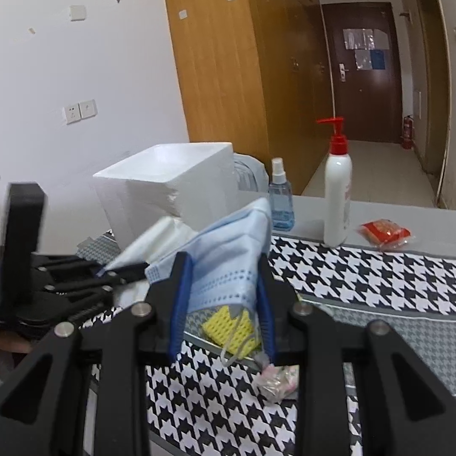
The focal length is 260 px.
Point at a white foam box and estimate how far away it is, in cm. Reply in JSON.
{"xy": [188, 182], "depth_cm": 34.5}
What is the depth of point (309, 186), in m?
2.314
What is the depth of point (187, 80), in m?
1.587
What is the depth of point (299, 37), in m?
1.933
